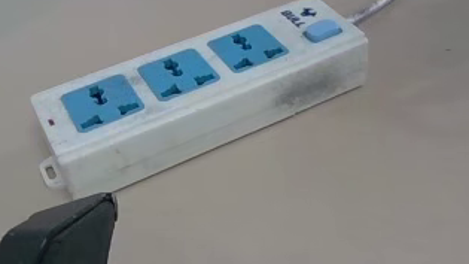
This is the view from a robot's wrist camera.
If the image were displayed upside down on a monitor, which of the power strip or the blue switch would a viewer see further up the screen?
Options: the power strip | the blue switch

the power strip

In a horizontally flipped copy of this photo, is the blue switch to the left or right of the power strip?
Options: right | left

left

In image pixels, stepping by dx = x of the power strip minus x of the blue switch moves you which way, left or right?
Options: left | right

left

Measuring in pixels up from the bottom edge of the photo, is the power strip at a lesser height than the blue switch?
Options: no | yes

yes

